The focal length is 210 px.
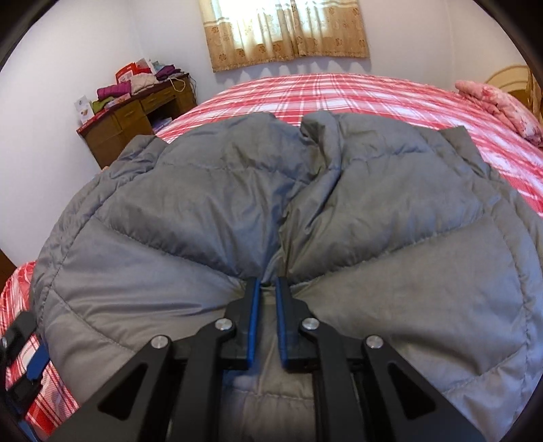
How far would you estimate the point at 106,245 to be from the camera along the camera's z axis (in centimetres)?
12.1

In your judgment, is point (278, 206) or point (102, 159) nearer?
point (278, 206)

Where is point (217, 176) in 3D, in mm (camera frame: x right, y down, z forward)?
(-36, -40, 146)

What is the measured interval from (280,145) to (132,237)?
0.134 meters

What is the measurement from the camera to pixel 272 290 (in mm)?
119

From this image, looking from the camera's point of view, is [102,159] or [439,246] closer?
[439,246]

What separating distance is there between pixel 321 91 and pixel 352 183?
55.5 cm

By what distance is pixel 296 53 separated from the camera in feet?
4.541

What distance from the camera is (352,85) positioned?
564 millimetres

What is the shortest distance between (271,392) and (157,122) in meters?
2.217

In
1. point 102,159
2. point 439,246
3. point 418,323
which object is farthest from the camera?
point 102,159

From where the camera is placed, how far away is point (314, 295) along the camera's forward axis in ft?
0.356

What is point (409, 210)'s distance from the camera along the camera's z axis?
108mm

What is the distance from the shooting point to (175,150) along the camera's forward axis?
176 millimetres

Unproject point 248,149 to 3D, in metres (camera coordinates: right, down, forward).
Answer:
(-0.014, -0.065, 0.155)

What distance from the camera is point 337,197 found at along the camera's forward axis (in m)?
0.127

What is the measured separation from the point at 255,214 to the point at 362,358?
10.2cm
